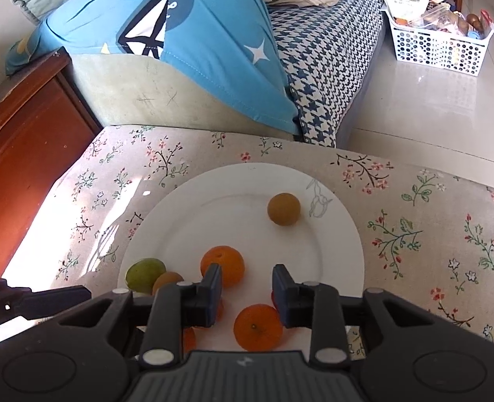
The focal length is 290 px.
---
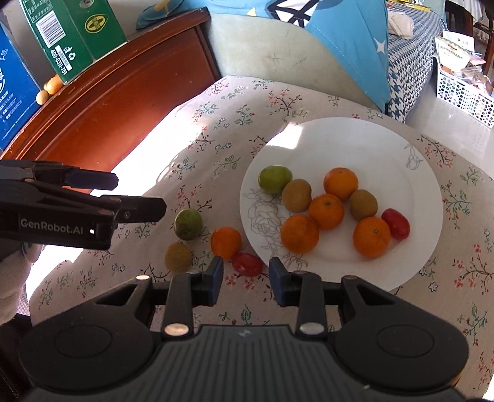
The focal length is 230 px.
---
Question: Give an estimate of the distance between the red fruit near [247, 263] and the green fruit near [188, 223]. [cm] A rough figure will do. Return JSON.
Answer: {"value_cm": 7}

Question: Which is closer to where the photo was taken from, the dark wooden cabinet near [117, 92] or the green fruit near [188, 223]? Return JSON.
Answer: {"value": "green fruit"}

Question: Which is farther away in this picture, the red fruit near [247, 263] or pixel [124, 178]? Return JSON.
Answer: {"value": "pixel [124, 178]"}

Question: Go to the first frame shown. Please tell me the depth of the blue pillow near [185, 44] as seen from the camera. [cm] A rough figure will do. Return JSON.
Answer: {"value_cm": 24}

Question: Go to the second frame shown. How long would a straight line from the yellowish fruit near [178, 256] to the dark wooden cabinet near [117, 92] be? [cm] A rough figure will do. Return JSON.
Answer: {"value_cm": 29}

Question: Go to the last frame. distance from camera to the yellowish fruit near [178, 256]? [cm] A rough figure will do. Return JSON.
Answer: {"value_cm": 21}

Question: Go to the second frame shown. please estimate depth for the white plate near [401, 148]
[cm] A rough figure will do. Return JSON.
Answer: {"value_cm": 20}

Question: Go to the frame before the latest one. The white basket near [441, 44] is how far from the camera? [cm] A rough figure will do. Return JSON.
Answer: {"value_cm": 74}

